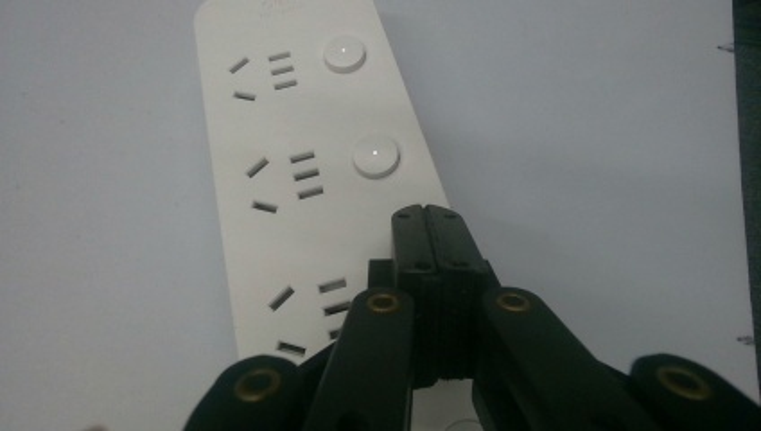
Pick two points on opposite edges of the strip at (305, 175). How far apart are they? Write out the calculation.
Actual span ≈ 6.8 cm
Edge pixels: (215, 187), (432, 159)
Span in pixels = √((432 − 215)² + (187 − 159)²) = 219 px
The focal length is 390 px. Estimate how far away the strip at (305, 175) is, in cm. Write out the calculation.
Distance from the camera = focal length × actual span / span in pixels = 390 × 6.8 / 219 = 12.1 cm
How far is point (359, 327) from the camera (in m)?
0.07
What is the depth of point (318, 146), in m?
0.12
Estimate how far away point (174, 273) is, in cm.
14.3
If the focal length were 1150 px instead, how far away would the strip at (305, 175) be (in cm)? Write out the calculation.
Distance from the camera = focal length × actual span / span in pixels = 1150 × 6.8 / 219 = 35.7 cm
